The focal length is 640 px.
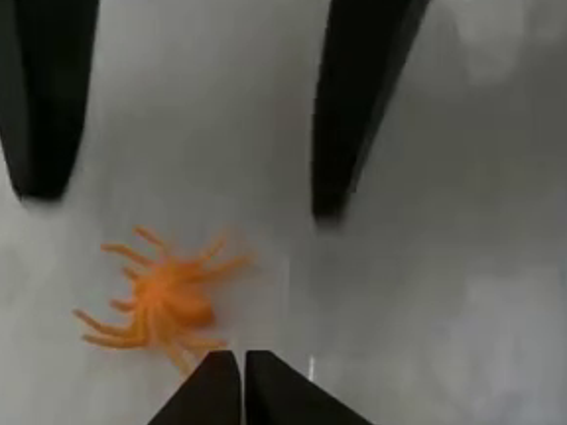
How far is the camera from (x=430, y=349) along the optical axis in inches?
4.18

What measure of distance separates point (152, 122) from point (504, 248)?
81 millimetres

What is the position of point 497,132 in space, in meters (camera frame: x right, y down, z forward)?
(0.039, -0.014, 0.127)

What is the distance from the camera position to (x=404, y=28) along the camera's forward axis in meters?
0.09

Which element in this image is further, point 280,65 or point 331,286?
point 280,65

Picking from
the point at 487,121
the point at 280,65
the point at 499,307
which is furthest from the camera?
the point at 280,65

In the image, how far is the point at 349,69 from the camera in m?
0.09

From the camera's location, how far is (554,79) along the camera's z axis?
0.13 meters

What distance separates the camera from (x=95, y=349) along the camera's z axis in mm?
118

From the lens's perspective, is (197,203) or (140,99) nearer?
(197,203)

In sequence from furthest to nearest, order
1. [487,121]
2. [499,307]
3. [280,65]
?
1. [280,65]
2. [487,121]
3. [499,307]

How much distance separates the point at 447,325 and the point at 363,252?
0.065 ft

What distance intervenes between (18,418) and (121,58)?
3.72 inches

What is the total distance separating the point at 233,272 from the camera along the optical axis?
121 mm

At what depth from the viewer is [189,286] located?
12.2 cm

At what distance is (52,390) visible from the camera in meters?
0.12

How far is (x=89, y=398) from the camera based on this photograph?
0.11 meters

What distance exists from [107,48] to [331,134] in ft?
0.32

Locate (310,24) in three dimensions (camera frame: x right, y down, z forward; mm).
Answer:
(5, -43, 155)

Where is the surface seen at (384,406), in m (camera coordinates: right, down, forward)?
(0.016, 0.031, 0.102)

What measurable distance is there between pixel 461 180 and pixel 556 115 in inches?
0.83

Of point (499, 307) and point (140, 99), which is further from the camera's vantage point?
point (140, 99)
